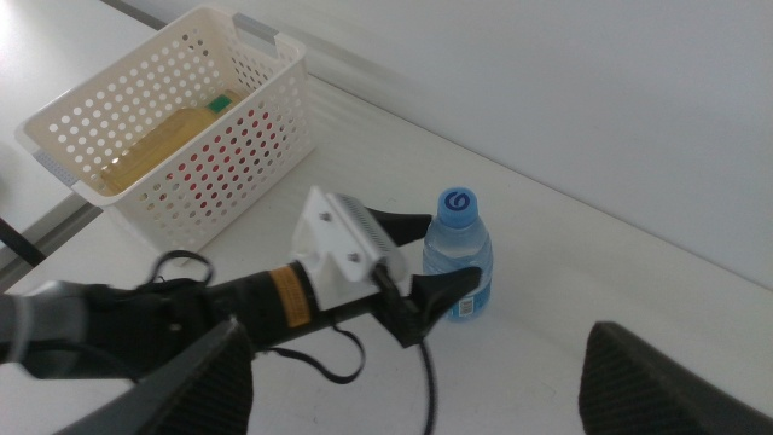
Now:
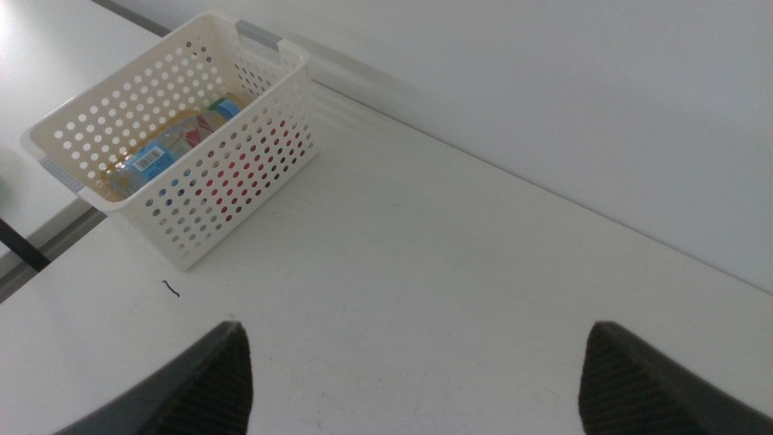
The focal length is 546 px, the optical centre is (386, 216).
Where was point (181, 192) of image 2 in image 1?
[176, 186]
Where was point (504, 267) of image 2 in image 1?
[502, 262]
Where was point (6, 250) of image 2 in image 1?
[2, 245]
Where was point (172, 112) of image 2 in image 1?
[168, 107]
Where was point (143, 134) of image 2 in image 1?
[139, 128]
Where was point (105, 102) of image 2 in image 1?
[101, 95]
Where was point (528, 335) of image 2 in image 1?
[526, 330]
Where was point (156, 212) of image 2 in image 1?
[150, 206]
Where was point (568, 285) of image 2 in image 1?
[566, 281]
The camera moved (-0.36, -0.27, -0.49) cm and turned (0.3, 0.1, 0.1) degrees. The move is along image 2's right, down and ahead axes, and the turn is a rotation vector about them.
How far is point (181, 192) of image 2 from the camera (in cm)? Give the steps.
Same point in image 1: (176, 186)
Lens distortion: small
Without the rotation = (176, 186) rotated by (-0.3, -0.1, -0.1) degrees = (175, 189)
Parallax in x = 175 − 181 = -6 px, too small to triangulate
Depth by eye ≈ 53.7 cm
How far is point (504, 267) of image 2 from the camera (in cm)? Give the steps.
Same point in image 1: (502, 262)
Lens distortion: small
Without the rotation = (502, 262) rotated by (-0.3, -0.1, -0.1) degrees = (501, 265)
Parallax in x = 501 − 504 = -3 px, too small to triangulate
Depth by eye ≈ 57.9 cm
